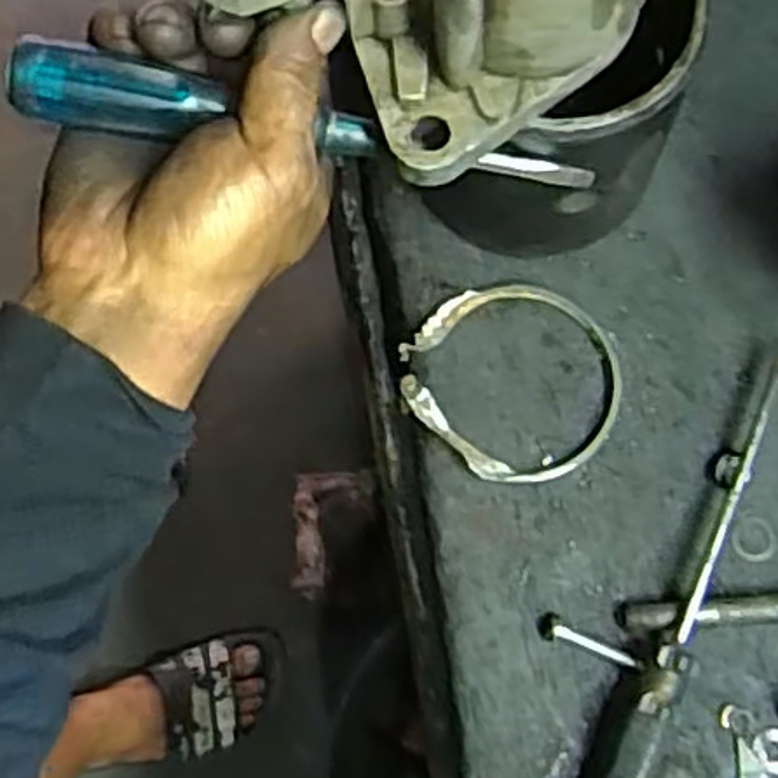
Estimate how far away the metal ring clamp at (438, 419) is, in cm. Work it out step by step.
Opposite edges: (398, 386), (621, 386)
True size ≈ 9.7 cm
Size in pixels = 621 - 398 = 223 px
Focal length ≈ 1030 px
Distance = focal length · true size / size in pixels = 1030 · 9.7 / 223 = 44.8 cm
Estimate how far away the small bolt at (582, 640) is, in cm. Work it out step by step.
Opposite edges: (539, 622), (637, 670)
True size ≈ 4.4 cm
Size in pixels = √((637 - 539)² + (670 - 622)²) = 109 px
Distance = focal length · true size / size in pixels = 1030 · 4.4 / 109 = 41.6 cm
